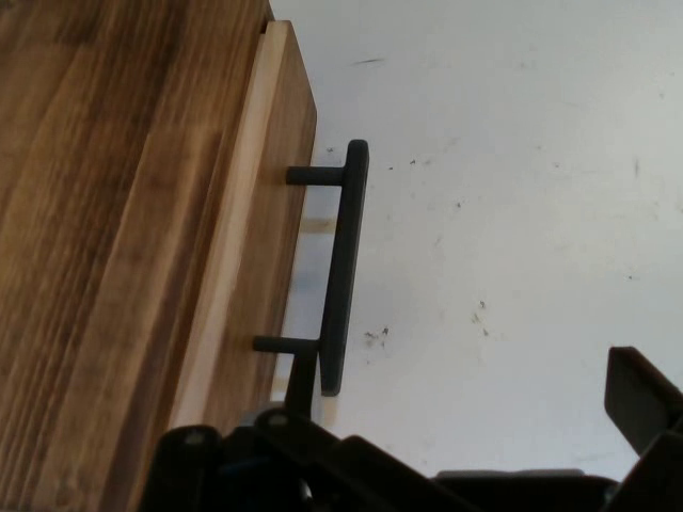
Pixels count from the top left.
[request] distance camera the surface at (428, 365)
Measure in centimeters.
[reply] That's 43.9 centimeters.
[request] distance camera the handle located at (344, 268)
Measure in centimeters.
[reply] That's 41.2 centimeters.
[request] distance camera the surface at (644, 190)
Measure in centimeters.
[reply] That's 47.6 centimeters.
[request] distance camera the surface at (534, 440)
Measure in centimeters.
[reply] That's 40.4 centimeters.
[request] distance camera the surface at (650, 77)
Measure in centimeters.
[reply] That's 52.4 centimeters.
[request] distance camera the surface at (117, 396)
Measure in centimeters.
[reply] That's 31.8 centimeters.
